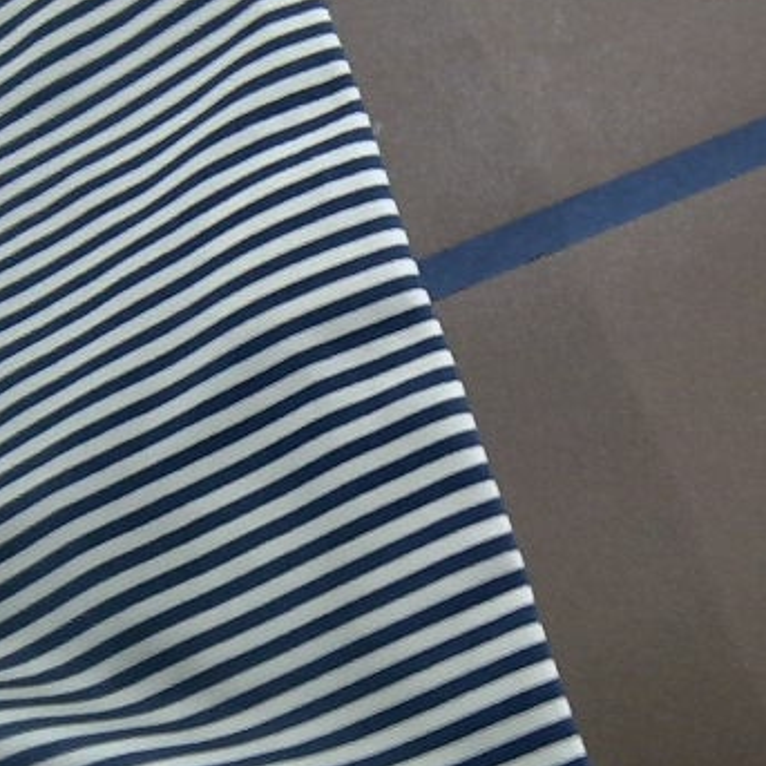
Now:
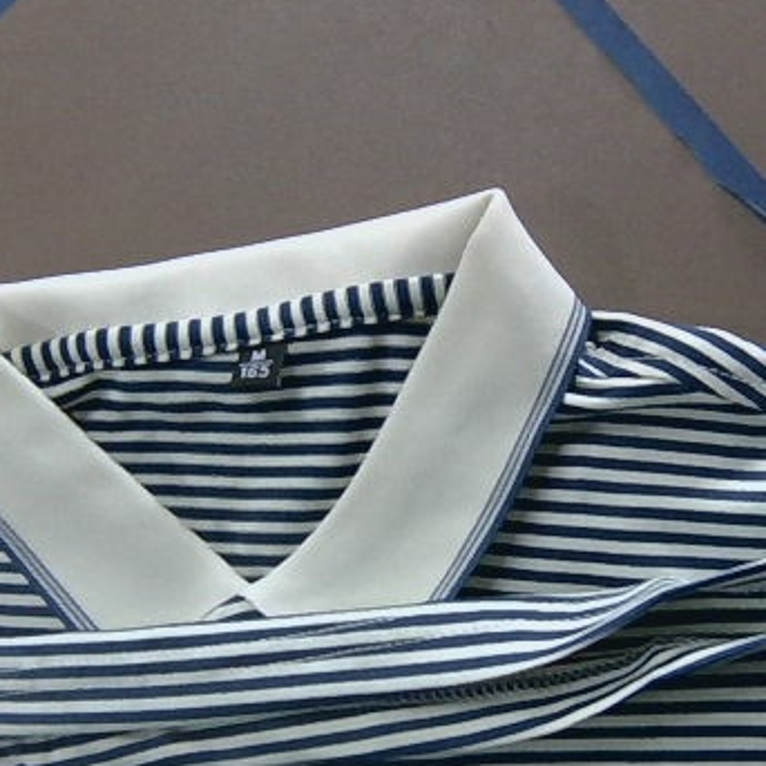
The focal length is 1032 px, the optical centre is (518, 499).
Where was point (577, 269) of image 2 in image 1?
out of view
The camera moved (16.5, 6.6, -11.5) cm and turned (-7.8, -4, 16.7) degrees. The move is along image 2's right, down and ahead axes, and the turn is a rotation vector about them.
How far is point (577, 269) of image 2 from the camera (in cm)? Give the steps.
Match in image 1: out of view, so can't triangulate
Depth ≈ 27.9 cm
